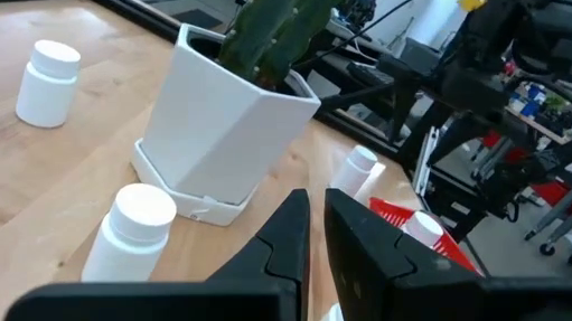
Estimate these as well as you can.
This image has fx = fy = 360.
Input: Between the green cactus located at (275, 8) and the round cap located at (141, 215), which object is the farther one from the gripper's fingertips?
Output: The green cactus
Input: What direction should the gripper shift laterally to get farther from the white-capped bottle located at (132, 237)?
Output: Right
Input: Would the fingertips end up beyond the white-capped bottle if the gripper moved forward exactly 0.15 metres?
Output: Yes
